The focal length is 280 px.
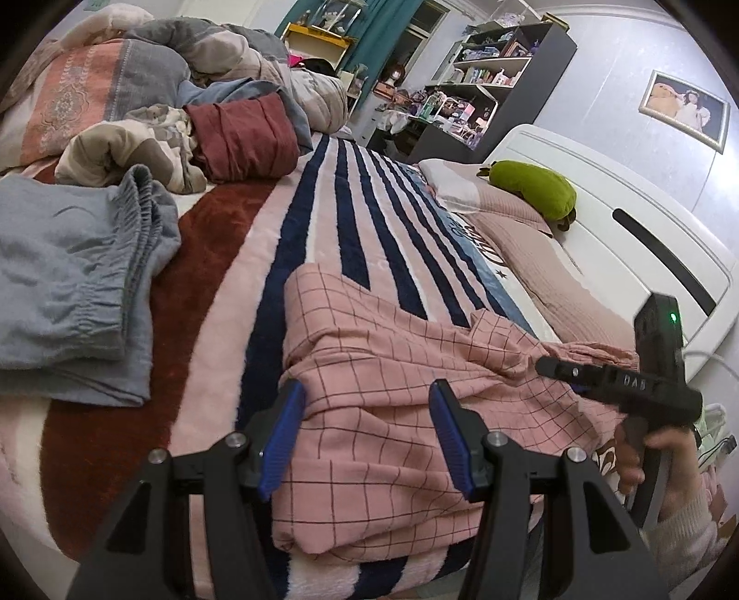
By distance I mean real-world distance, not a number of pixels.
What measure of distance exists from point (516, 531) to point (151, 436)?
14.7 centimetres

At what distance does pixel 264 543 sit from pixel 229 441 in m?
0.071

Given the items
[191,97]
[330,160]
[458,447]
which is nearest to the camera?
[458,447]

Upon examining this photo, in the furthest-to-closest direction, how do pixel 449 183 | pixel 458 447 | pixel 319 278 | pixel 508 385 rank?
pixel 449 183, pixel 508 385, pixel 319 278, pixel 458 447

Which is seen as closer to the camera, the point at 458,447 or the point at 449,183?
the point at 458,447

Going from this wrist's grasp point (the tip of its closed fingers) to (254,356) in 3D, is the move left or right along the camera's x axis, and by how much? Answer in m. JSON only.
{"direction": "left", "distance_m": 0.069}

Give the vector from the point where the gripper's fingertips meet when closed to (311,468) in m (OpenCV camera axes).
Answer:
(-0.022, 0.027, -0.033)

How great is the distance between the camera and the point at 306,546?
77 mm

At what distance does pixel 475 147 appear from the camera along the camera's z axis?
137.2cm

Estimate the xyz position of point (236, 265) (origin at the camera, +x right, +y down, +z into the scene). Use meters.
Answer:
(-0.109, -0.038, 0.216)

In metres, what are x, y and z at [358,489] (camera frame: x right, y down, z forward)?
(-0.004, 0.075, 0.101)

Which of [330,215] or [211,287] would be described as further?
[330,215]

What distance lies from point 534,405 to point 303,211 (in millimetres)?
359

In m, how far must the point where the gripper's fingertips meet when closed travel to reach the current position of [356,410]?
0.015

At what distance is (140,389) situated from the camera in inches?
4.04

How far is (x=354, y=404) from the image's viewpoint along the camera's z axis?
122 millimetres

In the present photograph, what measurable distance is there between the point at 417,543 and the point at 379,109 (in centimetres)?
307.3

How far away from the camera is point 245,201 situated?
1.016ft

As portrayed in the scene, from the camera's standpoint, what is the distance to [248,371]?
0.153m

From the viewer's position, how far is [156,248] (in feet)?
0.500

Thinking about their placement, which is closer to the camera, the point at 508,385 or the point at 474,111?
the point at 508,385

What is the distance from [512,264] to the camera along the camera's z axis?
655 mm

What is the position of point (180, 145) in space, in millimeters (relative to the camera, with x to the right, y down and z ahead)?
(-233, -206, 250)

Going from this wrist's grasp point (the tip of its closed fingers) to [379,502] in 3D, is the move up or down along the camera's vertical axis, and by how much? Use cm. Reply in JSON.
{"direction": "down", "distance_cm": 4.9}

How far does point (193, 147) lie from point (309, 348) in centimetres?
35.2

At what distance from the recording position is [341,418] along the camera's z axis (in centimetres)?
11.5

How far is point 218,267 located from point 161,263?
0.050 metres
